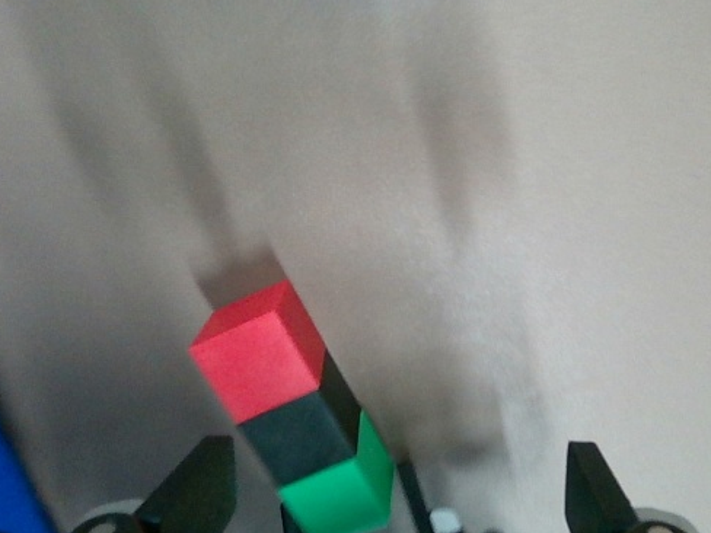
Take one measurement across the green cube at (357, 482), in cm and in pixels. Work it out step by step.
Physical span ≈ 4.1 cm
Edges: (305, 532), (388, 454)
Span in the image = sqrt((388 - 305)^2 + (532 - 454)^2) = 114 px
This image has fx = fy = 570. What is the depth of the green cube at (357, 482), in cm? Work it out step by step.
Depth = focal length * physical span / span in the image = 570 * 4.1 / 114 = 20.5 cm
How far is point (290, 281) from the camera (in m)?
0.221
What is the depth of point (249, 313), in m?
0.178
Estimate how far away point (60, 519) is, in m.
0.236
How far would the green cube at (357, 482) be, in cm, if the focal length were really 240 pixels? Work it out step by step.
Depth = focal length * physical span / span in the image = 240 * 4.1 / 114 = 8.6 cm
